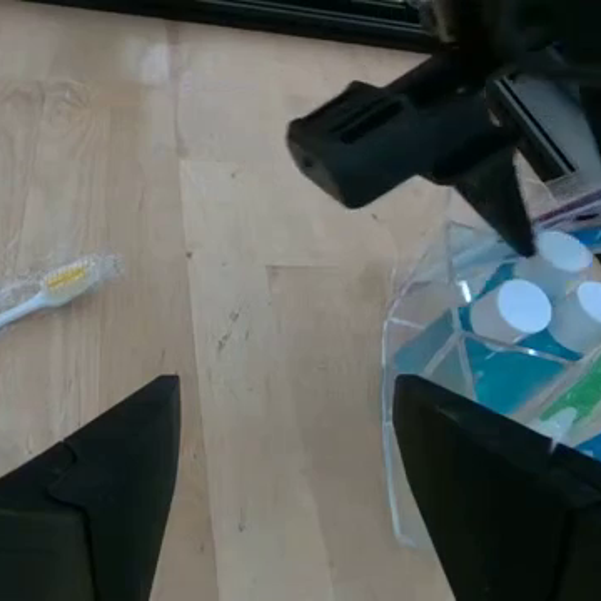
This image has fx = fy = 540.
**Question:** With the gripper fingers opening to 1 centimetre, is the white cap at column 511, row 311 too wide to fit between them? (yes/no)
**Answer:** Yes.

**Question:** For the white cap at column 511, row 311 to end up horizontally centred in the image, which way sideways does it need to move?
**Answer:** Left.

